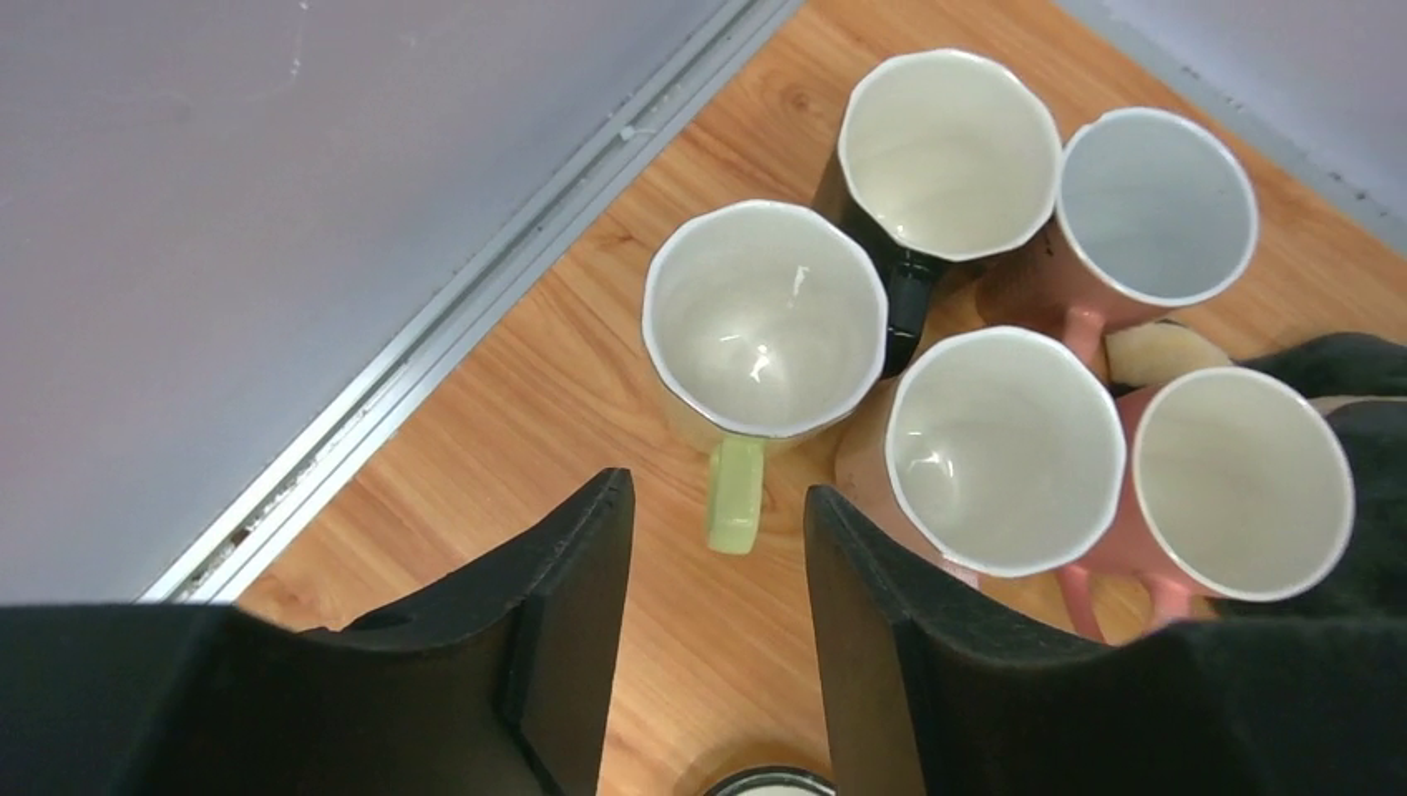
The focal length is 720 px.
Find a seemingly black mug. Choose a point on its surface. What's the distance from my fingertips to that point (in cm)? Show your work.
Where the fingertips would meet: pixel (712, 495), depth ≈ 14.9 cm
Seemingly black mug: pixel (949, 158), depth ≈ 27.4 cm
Ahead = object depth − fingertip depth = 27.4 − 14.9 = 12.5 cm
Right of the fingertips ≈ 9.0 cm
Down from the fingertips ≈ -11.3 cm
Total distance = √(ahead² + right² + down²) = √(12.5² + 9.0² + (-11.3)²) = 19.1 cm
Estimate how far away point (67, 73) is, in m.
0.17
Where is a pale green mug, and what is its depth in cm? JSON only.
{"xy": [765, 324], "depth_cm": 25.9}
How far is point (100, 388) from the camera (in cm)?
24.3
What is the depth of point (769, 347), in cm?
26.0
